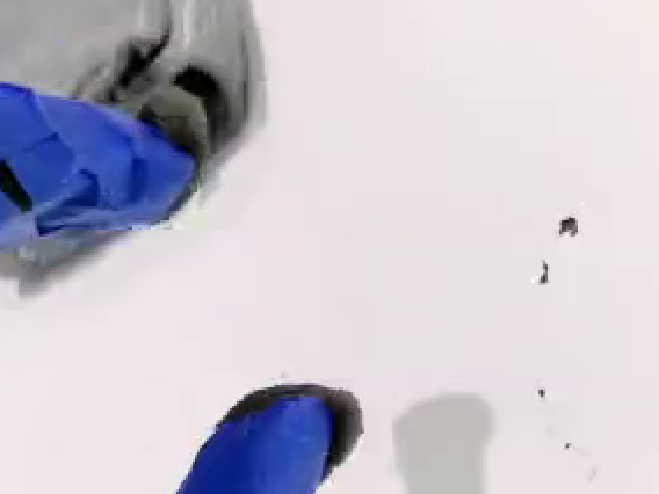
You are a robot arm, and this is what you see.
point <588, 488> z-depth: 14.9 centimetres.
